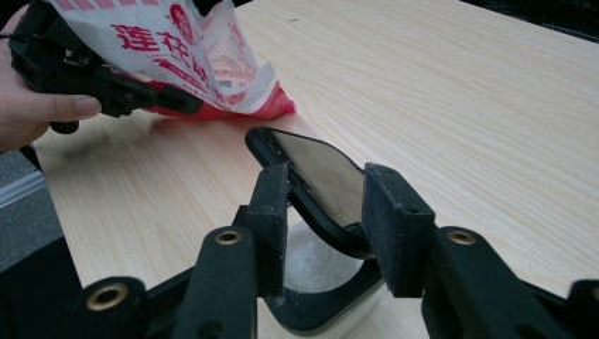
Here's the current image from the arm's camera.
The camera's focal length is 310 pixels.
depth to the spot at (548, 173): 0.268 metres
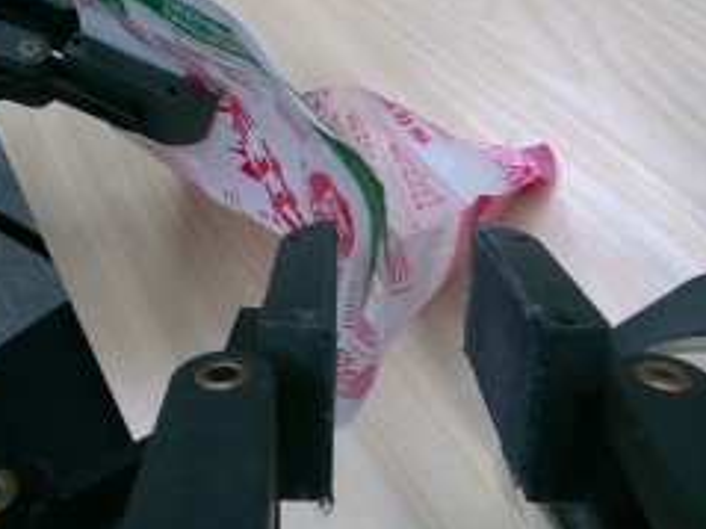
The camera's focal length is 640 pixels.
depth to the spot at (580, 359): 0.075 metres
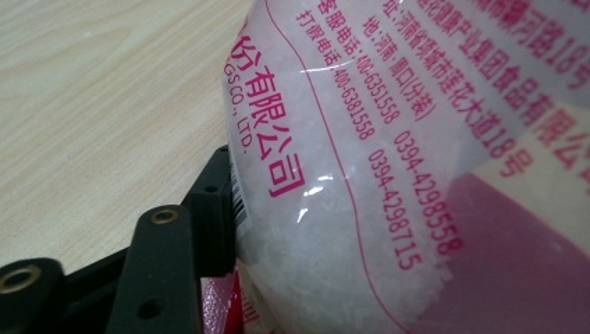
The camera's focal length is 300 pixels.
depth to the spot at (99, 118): 0.126 metres
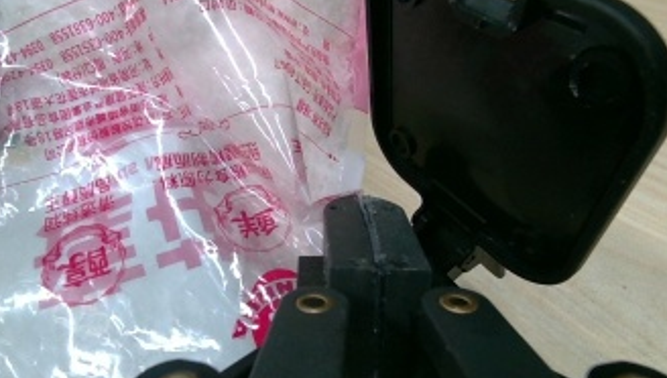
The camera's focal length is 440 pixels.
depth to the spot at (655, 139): 0.071 metres
